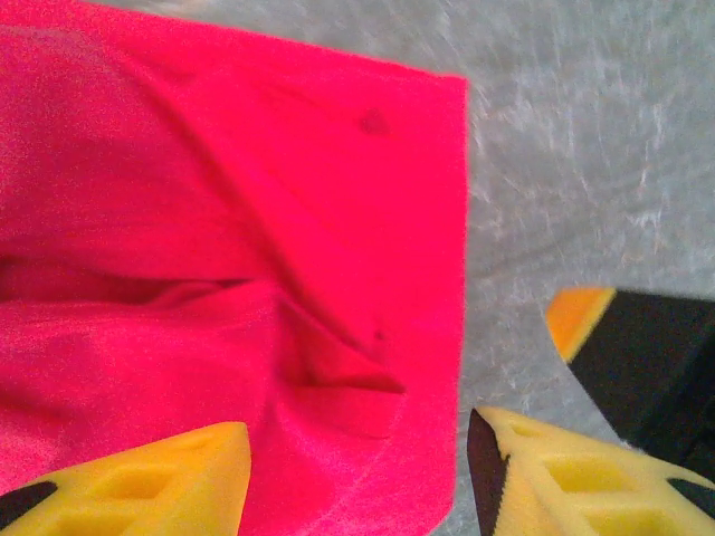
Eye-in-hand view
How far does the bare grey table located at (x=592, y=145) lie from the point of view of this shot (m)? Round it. ~0.28 m
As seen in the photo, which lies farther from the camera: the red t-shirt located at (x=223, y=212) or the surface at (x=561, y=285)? the surface at (x=561, y=285)
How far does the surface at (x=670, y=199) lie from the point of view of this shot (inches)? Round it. ~12 in
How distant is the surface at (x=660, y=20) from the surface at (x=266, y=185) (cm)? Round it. ~29 cm
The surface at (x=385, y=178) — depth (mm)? ~222 mm
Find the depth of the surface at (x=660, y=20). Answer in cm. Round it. ~29 cm
